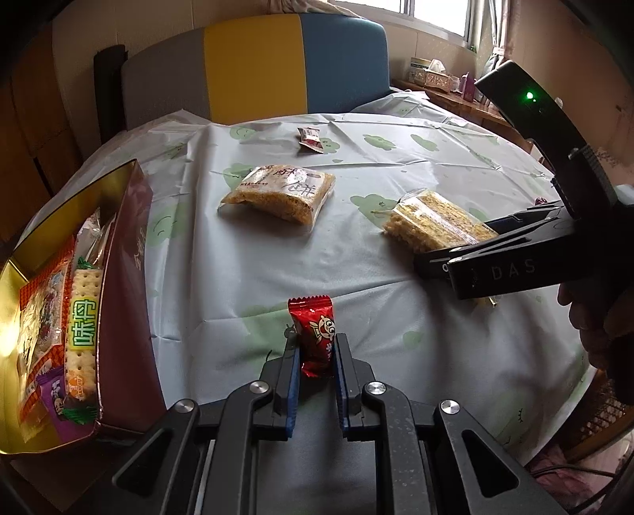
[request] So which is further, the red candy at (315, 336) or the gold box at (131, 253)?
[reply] The gold box
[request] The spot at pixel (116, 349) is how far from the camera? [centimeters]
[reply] 7.9 cm
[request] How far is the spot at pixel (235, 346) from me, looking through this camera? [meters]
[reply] 0.122 m
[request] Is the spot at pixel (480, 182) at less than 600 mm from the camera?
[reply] Yes
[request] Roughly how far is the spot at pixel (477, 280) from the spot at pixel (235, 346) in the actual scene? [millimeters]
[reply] 125 mm
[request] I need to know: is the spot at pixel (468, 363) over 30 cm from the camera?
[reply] No
